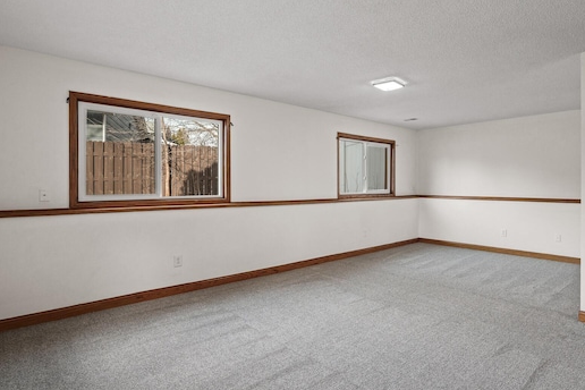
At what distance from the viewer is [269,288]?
13.3ft

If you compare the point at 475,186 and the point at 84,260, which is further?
the point at 475,186

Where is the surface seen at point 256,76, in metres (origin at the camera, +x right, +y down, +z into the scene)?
(-0.36, -1.24, 3.72)

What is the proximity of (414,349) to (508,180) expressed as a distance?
177 inches

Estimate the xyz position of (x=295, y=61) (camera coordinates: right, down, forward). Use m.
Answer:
(0.03, -1.22, 3.25)

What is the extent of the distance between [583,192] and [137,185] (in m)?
4.20

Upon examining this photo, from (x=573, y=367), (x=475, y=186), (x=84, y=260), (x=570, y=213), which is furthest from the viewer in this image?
(x=475, y=186)

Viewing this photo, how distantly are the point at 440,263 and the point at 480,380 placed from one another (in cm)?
318

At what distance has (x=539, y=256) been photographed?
5332mm

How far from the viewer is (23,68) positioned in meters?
3.13

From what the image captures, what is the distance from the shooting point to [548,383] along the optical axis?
2.01 m

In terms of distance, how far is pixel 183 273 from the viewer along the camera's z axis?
396cm

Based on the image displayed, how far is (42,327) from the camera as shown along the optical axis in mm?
3111

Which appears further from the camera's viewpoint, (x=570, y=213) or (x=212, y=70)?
(x=570, y=213)

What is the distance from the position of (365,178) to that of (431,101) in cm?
201

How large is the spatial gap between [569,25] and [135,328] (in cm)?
397

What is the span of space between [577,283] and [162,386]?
174 inches

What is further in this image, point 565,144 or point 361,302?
point 565,144

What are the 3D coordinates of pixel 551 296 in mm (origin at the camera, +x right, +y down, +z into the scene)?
(2690, 1053, 3548)

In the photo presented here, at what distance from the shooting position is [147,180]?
155 inches

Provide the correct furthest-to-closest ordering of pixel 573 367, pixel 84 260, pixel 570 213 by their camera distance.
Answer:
pixel 570 213 > pixel 84 260 > pixel 573 367

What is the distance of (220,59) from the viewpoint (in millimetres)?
3233

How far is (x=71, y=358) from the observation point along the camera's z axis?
8.33ft
